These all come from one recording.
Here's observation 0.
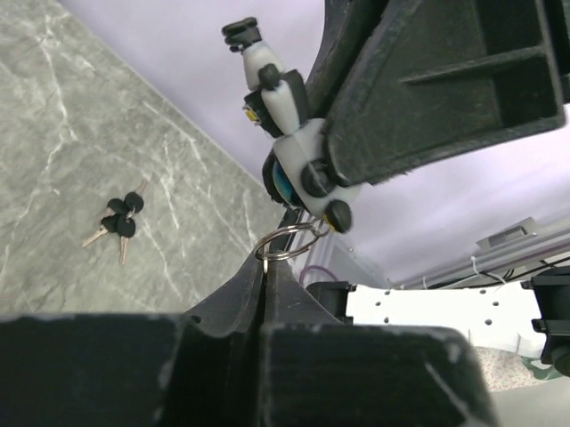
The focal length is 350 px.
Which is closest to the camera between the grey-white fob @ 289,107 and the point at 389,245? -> the grey-white fob @ 289,107
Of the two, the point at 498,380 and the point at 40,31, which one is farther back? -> the point at 498,380
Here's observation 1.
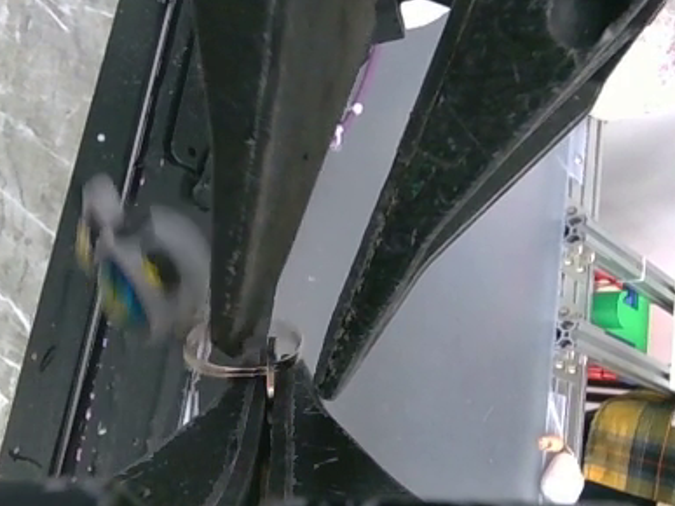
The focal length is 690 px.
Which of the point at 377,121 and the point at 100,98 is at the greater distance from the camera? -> the point at 377,121
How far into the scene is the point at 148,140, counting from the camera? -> 0.420 m
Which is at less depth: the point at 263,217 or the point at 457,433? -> the point at 263,217
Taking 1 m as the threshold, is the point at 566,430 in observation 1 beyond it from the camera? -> no
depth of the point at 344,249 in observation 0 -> 0.729 m
